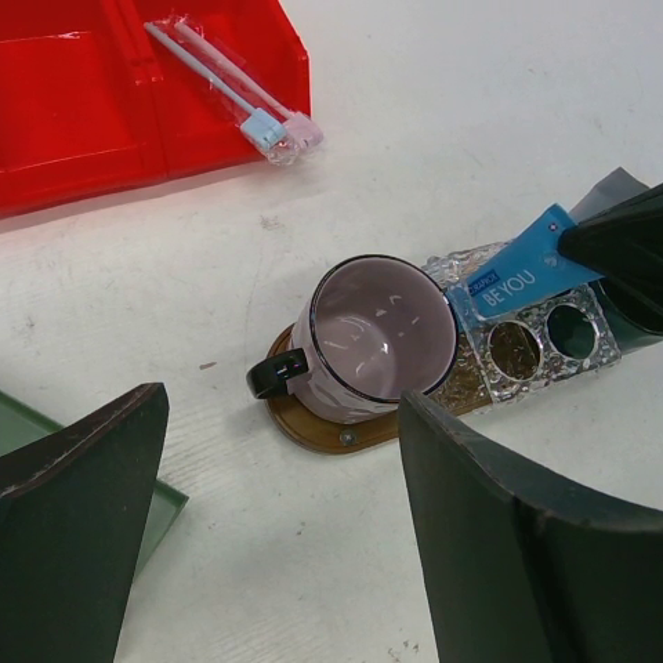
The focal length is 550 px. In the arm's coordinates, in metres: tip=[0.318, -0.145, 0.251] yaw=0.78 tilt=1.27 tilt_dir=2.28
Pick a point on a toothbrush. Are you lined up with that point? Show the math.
Toothbrush: pixel (263, 127)
Spot straight below the gripper: (213, 488)
Gap right in the image ≈ 0.013 m
Gap up in the image ≈ 0.246 m
Image right, in the arm's axes = (cos(yaw), sin(yaw)) = (cos(0.78), sin(0.78)) = (0.711, 0.703)
Image up, in the arm's axes = (-sin(yaw), cos(yaw)) = (-0.703, 0.711)
Move = gap right · image right + gap up · image up = 0.013 · (0.711, 0.703) + 0.246 · (-0.703, 0.711) = (-0.164, 0.184) m
New position = tip + move = (0.318, -0.145) + (-0.164, 0.184) = (0.154, 0.039) m
Distance to move = √((-0.164)² + 0.184²) = 0.246 m
Lined up (within 0.02 m)? 0.246 ≥ 0.02, so no
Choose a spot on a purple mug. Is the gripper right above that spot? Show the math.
Purple mug: pixel (376, 330)
Spot straight below the gripper: (213, 488)
Gap right in the image ≈ 0.104 m
Gap up in the image ≈ 0.108 m
Image right, in the arm's axes = (cos(yaw), sin(yaw)) = (cos(0.78), sin(0.78)) = (0.711, 0.703)
Image up, in the arm's axes = (-sin(yaw), cos(yaw)) = (-0.703, 0.711)
Move = gap right · image right + gap up · image up = 0.104 · (0.711, 0.703) + 0.108 · (-0.703, 0.711) = (-0.002, 0.150) m
New position = tip + move = (0.318, -0.145) + (-0.002, 0.150) = (0.316, 0.005) m
Distance to move = √((-0.002)² + 0.150²) = 0.150 m
Lined up (within 0.02 m)? 0.150 ≥ 0.02, so no
